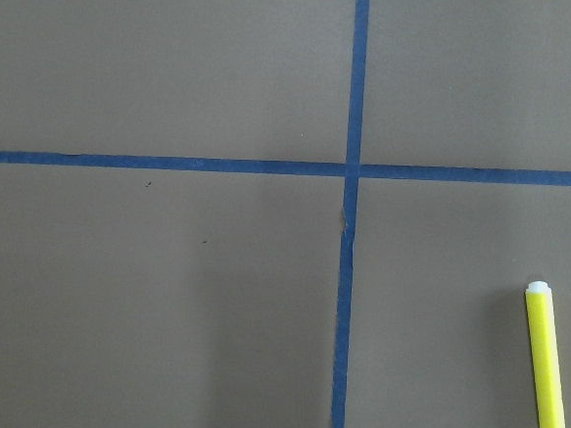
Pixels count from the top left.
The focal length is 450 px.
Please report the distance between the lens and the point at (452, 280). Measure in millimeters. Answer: 323 mm
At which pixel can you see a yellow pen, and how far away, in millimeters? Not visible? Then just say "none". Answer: (546, 361), 302 mm
